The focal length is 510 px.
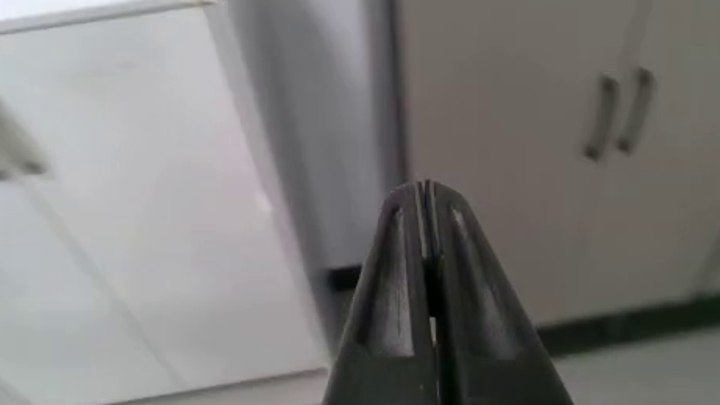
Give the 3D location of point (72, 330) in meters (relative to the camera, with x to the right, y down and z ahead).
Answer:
(-0.482, 0.216, 0.866)

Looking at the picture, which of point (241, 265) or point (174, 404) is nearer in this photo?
point (241, 265)

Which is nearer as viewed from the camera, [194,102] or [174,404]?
[194,102]

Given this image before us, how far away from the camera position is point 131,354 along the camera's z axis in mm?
945

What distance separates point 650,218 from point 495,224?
31.4 cm

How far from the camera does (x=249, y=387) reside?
113.9 centimetres

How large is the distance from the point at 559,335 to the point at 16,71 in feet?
3.680

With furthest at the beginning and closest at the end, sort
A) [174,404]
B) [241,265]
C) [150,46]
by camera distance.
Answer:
[174,404]
[241,265]
[150,46]

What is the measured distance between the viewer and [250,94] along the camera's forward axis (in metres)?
0.626

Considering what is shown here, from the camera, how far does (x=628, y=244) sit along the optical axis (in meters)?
0.952

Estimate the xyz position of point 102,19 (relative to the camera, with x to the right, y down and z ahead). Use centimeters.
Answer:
(-26.1, -18.5, 53.6)

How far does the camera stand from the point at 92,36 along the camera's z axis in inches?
21.52

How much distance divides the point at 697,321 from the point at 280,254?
3.375 ft

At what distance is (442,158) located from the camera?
2.412 feet

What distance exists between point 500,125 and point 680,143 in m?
0.318

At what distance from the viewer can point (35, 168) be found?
641 mm

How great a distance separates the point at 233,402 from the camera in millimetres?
1122

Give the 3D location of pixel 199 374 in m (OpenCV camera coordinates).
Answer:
(-0.327, 0.350, 1.036)

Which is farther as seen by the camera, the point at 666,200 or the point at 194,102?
the point at 666,200

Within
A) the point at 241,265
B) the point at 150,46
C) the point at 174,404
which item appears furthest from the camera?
the point at 174,404

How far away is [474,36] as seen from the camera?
60.9 cm

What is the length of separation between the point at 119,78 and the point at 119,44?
0.042m

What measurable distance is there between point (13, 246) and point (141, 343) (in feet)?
0.968
